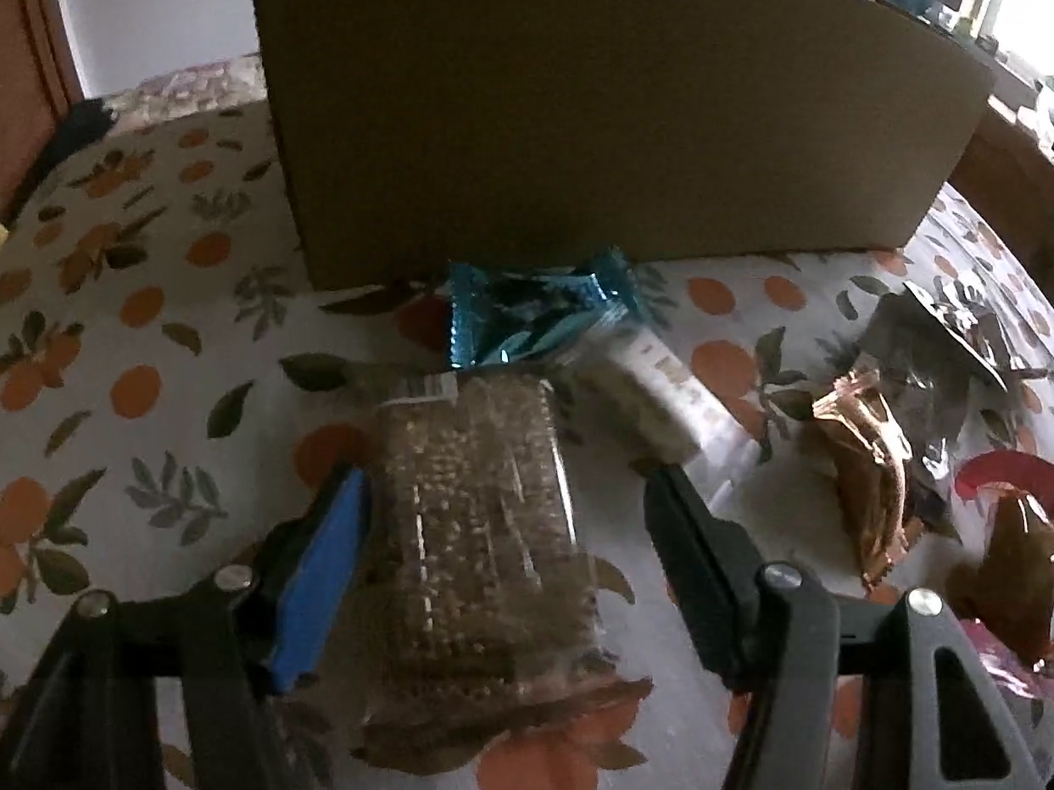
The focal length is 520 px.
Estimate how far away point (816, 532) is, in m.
0.13
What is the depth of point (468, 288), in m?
0.17
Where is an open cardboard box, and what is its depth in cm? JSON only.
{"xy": [601, 100], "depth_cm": 13.7}
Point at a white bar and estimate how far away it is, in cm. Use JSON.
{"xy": [652, 397], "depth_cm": 13.6}
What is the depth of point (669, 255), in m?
0.20
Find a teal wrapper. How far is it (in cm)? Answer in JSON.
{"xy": [542, 308], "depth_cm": 16.6}
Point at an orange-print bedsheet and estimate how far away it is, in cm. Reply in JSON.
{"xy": [92, 422], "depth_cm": 13.2}
